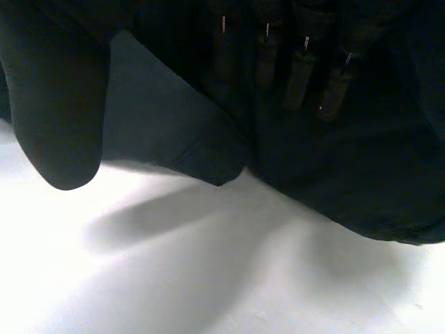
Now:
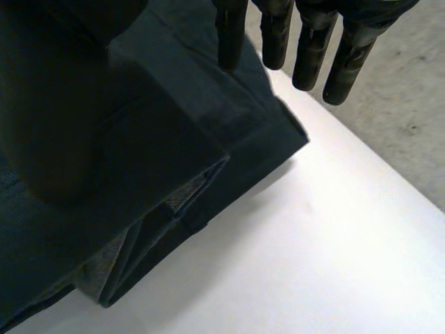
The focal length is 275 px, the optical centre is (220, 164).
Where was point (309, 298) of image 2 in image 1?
out of view
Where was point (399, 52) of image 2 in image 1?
out of view
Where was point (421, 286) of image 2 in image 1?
out of view
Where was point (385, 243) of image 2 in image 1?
out of view
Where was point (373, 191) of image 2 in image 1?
out of view
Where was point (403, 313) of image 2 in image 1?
out of view
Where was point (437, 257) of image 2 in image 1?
out of view
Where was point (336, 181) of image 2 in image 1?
out of view
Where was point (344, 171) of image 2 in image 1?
out of view
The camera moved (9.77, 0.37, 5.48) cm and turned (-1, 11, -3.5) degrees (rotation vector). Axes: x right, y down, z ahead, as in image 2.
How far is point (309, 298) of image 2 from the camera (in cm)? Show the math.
In image 1: out of view, so can't triangulate
Depth by eye ≈ 19.7 cm
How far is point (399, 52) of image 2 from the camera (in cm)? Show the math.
In image 1: out of view, so can't triangulate
Depth by eye ≈ 48.8 cm
